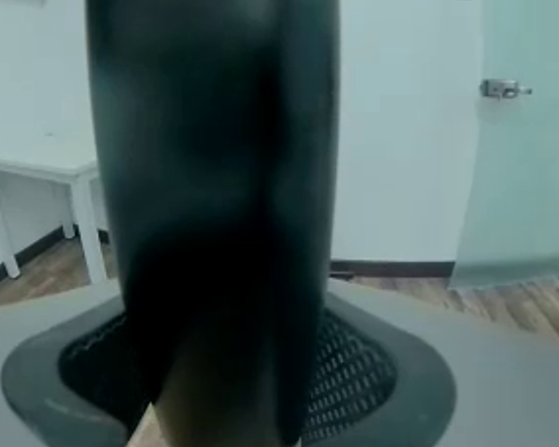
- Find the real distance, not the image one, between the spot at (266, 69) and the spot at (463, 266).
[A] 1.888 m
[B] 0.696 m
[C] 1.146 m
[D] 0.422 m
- [A]
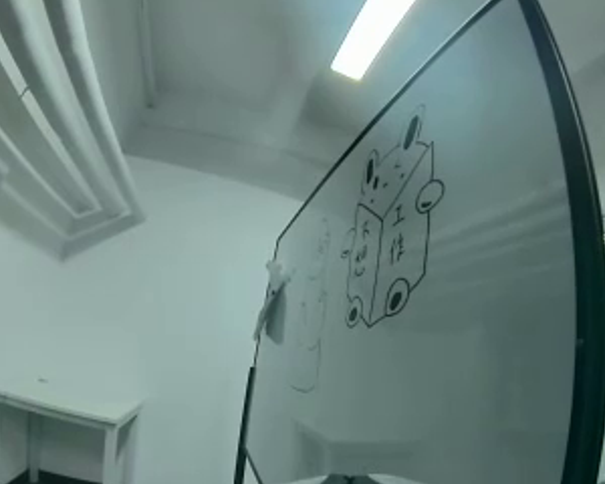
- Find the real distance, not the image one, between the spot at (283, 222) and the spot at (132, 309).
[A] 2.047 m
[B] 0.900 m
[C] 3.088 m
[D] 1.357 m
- [D]
